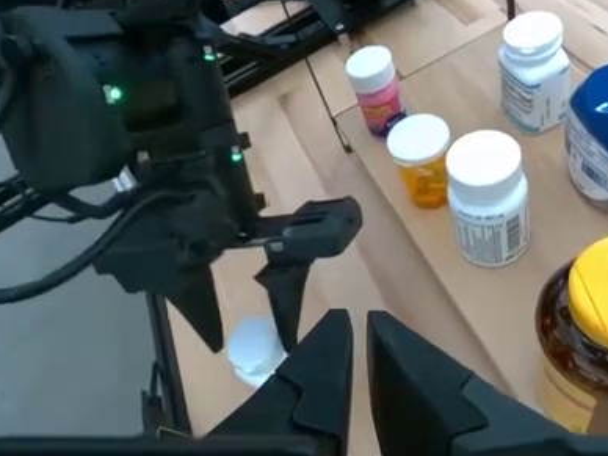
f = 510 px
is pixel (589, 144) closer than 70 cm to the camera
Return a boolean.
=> true
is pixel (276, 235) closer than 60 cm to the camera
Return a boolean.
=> true
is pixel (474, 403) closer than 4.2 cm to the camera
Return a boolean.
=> false
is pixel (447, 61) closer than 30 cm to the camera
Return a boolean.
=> false
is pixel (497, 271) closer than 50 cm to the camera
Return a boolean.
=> true
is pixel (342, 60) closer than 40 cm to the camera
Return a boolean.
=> false
